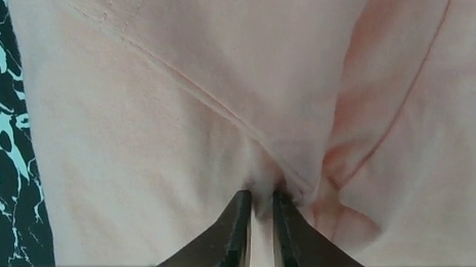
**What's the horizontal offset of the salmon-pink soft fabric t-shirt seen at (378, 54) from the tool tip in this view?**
Right: 1.5 inches.

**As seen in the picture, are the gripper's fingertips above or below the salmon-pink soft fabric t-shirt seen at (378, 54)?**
Below.

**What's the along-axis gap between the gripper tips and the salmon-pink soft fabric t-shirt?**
1.1 inches.

